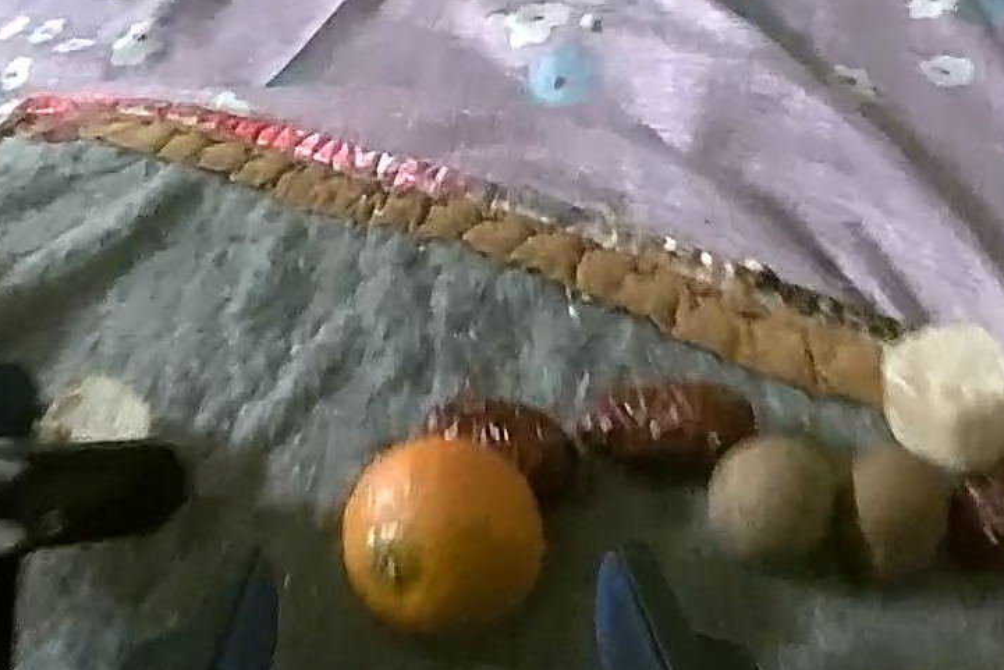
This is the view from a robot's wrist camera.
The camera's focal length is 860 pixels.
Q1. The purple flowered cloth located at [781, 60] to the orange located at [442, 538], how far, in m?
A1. Estimated: 0.163 meters.

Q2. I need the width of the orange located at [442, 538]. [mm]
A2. It measures about 32 millimeters.

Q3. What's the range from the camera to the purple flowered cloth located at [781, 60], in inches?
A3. The depth is 8.2 inches.

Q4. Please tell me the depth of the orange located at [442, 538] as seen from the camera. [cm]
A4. It's roughly 12.8 centimeters from the lens.

